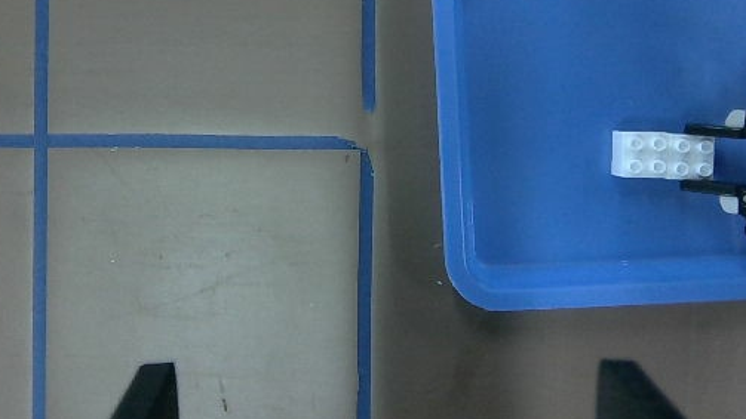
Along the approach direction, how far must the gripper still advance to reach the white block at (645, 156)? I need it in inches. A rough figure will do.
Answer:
Around 13 in forward.
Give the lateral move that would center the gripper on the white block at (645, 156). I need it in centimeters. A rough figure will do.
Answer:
Best guess: 20 cm right.
